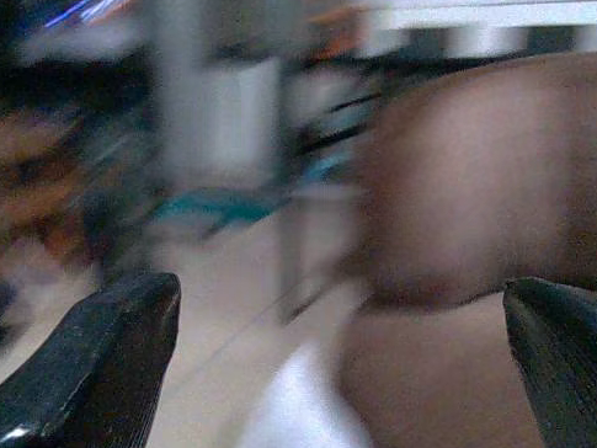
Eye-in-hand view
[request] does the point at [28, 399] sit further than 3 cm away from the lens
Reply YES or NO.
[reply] YES
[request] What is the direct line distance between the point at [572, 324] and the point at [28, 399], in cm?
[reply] 7.8 cm
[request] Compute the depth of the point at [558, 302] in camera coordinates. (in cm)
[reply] 8.4 cm
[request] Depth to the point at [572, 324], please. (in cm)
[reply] 7.7 cm
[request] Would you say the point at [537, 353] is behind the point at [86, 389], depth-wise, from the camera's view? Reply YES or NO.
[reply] YES
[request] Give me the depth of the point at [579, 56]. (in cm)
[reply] 78.4 cm
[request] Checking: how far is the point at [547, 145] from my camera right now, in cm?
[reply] 72.6 cm
